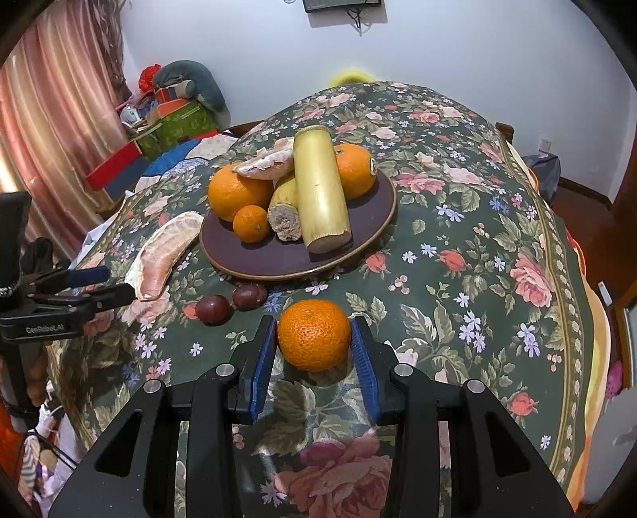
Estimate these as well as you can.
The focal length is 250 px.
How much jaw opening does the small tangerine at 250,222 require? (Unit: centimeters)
3.2 centimeters.

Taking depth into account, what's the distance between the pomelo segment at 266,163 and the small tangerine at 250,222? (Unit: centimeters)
5.3 centimeters.

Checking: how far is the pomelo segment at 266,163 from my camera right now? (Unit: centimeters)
19.5 centimeters.

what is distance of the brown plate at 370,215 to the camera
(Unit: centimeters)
21.0 centimeters.

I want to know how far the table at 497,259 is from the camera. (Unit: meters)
0.172 meters.

